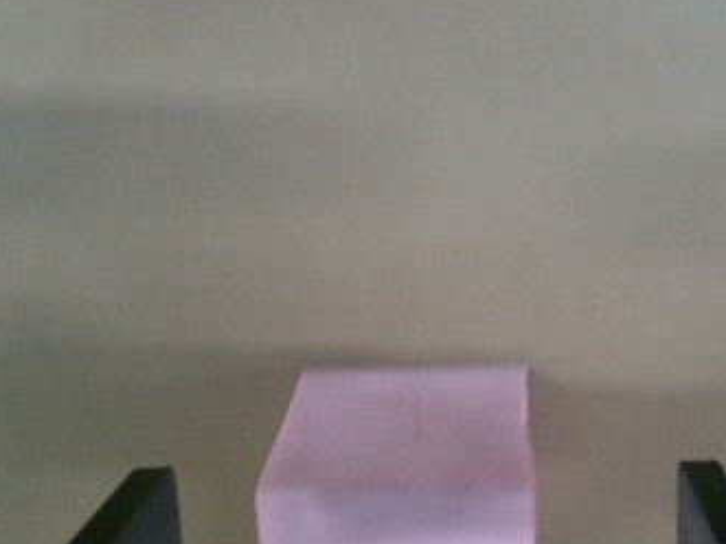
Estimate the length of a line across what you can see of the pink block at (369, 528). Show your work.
True span ≈ 6.0 cm
Edges: (259, 528), (534, 528)
Span in the image = 534 - 259 = 275 px
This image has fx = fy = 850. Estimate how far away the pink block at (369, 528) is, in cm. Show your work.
Depth = focal length · true span / span in the image = 850 · 6.0 / 275 = 18.5 cm
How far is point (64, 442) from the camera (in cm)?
24.9
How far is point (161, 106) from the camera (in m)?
0.23
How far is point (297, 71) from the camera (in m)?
0.23
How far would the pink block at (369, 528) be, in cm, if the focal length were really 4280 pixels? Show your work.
Depth = focal length · true span / span in the image = 4280 · 6.0 / 275 = 93.4 cm
